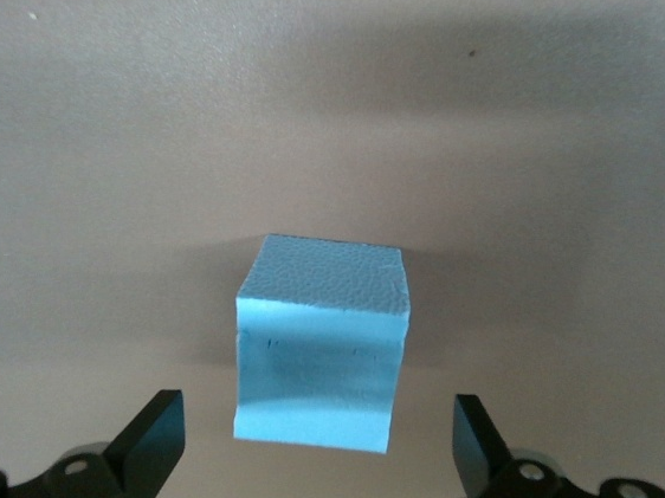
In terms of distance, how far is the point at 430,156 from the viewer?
0.182 m

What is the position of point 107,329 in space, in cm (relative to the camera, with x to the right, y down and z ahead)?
(-10.8, 3.9, 22.2)

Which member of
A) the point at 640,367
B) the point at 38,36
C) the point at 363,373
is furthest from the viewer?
the point at 640,367

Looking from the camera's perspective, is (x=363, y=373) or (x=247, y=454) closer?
(x=363, y=373)

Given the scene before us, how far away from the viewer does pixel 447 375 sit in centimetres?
22.1

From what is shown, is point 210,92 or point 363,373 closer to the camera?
point 363,373

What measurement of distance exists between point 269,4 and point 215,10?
20mm

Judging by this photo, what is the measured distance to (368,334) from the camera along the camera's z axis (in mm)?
147

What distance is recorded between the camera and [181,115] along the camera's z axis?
182mm

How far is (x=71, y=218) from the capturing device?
20.1 cm

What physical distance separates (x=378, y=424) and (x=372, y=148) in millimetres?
104

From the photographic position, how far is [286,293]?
15.1cm

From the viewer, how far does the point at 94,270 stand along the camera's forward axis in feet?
0.690

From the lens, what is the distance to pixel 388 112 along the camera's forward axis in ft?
0.579

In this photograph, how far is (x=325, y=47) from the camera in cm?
16.9

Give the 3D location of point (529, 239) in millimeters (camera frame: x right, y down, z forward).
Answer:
(84, -4, 193)

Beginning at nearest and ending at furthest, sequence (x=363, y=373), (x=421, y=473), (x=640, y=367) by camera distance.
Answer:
1. (x=363, y=373)
2. (x=640, y=367)
3. (x=421, y=473)

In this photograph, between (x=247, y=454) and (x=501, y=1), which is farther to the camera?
(x=247, y=454)

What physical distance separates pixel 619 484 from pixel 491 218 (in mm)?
112

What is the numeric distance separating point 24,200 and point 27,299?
50mm

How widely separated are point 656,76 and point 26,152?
0.249 m

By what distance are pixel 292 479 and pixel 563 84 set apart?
0.769ft

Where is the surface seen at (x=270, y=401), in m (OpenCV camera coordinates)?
(-0.021, 0.053, 0.159)
